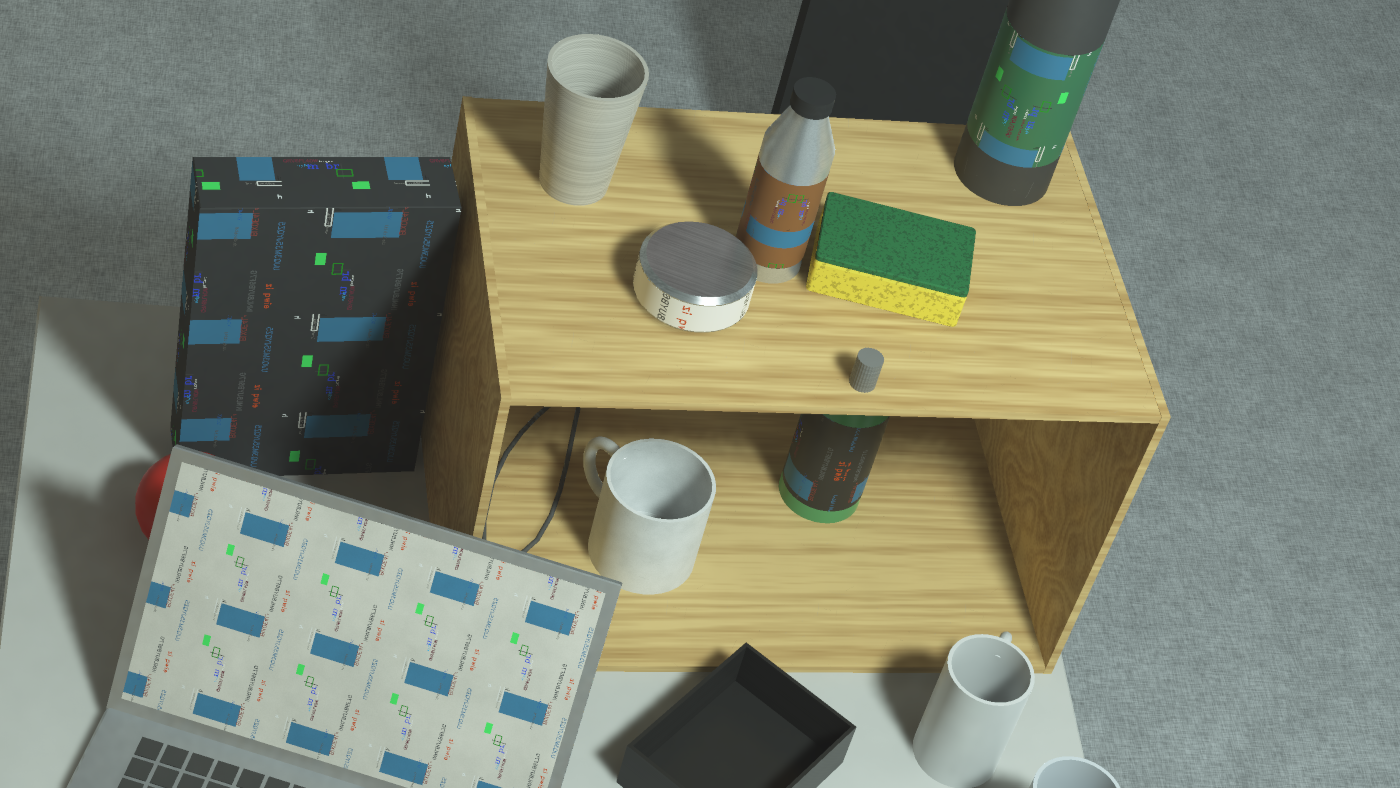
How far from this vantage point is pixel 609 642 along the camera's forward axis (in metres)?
2.088

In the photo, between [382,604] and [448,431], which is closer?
[382,604]

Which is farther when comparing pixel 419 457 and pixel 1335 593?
pixel 1335 593

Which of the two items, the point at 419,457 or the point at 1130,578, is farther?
the point at 1130,578

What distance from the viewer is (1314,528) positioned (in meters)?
3.298

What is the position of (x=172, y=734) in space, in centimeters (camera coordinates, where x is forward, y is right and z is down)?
(194.5, -37.8, 24.4)

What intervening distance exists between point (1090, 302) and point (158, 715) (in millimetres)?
746

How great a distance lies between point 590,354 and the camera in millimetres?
1880

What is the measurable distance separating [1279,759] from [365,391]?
1.366m

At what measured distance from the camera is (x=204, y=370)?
2.041m

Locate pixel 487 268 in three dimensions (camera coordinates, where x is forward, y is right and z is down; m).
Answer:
(1.918, -0.150, -0.089)

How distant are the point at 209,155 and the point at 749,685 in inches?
60.39

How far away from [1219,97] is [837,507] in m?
1.847

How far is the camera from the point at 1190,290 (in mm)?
3560

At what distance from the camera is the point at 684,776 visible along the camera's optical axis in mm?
2019

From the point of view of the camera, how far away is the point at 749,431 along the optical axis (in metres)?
2.274

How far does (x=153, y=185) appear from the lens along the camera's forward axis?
3316 mm

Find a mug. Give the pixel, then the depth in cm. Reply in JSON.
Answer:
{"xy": [973, 710], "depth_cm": 200.0}

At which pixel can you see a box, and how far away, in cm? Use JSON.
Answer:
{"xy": [312, 309], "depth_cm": 201.8}
